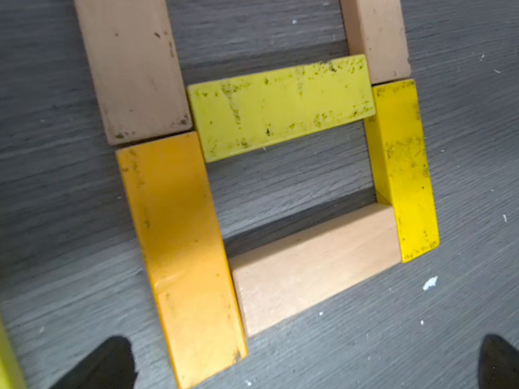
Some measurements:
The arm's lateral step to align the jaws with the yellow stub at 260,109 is 1.5 centimetres to the left.
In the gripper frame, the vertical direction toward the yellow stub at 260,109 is up.
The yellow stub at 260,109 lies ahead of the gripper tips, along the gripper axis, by 8.2 centimetres.
